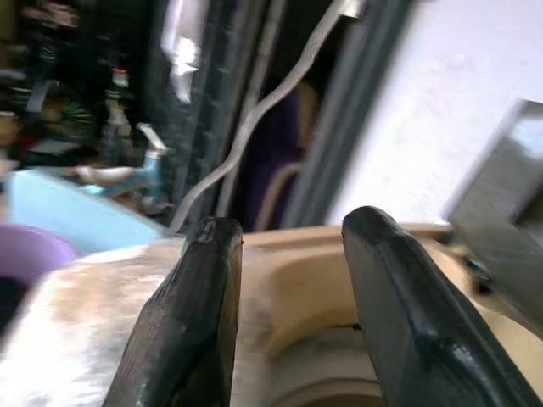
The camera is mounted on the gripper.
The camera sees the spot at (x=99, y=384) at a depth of 14.6 cm.
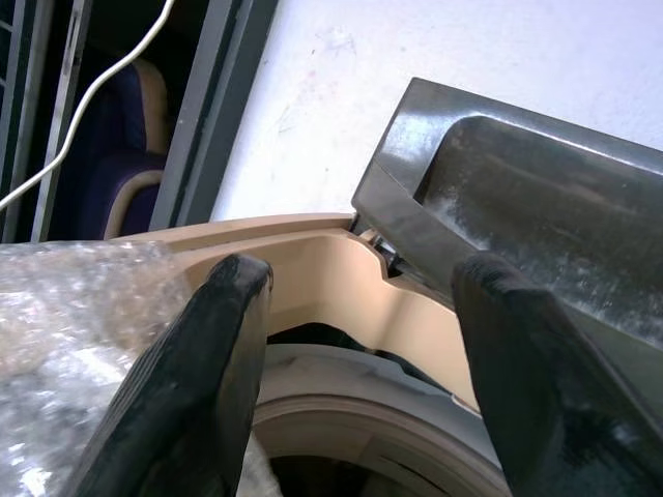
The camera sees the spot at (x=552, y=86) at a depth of 45.9 cm.
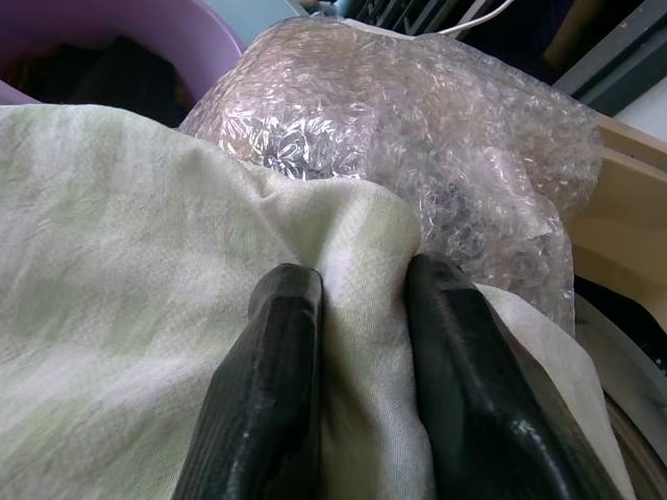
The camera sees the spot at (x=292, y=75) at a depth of 16.3 cm.
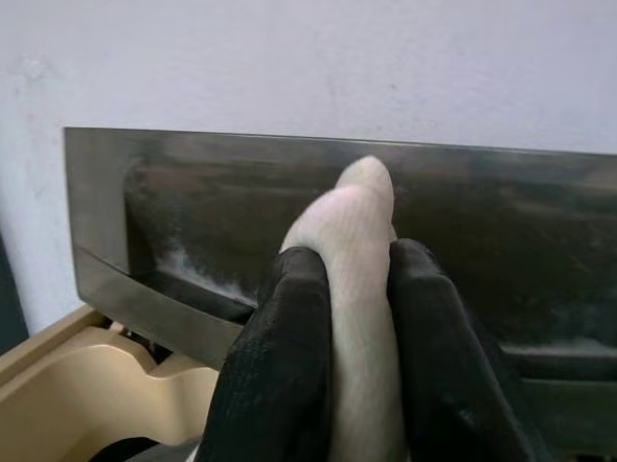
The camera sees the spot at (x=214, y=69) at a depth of 38.5 cm.
